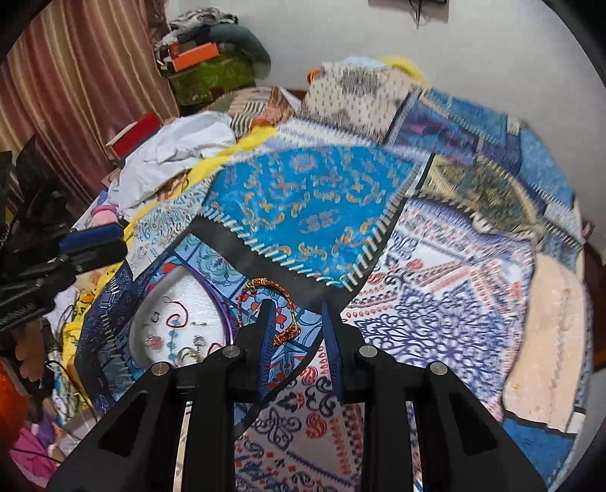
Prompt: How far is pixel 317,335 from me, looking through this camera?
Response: 0.168 metres.

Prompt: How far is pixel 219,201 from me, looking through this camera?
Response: 0.261 metres.

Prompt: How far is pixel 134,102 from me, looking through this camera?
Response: 1.110 metres.

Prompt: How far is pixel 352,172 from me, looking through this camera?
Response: 0.285 metres.

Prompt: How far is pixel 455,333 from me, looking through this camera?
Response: 0.132 metres.

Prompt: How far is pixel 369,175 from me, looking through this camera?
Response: 0.280 metres.

